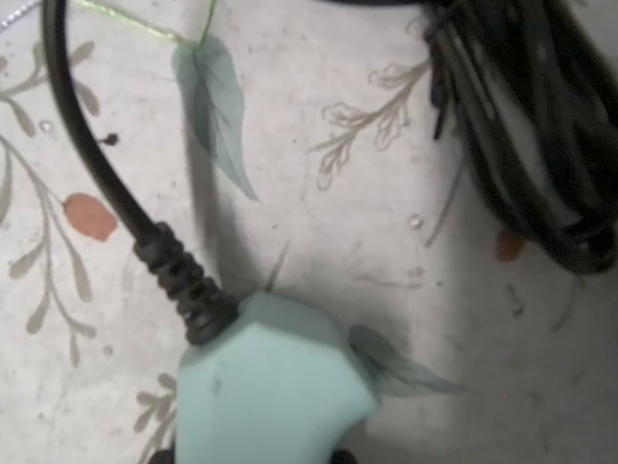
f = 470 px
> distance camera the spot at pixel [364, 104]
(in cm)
Roughly 9.2 cm.
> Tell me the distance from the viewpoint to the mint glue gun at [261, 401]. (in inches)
Depth: 2.8 in.
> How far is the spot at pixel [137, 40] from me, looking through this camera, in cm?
It's about 8.7 cm away.
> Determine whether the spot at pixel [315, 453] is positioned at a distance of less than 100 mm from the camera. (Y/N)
Y
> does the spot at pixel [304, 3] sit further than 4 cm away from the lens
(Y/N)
Y
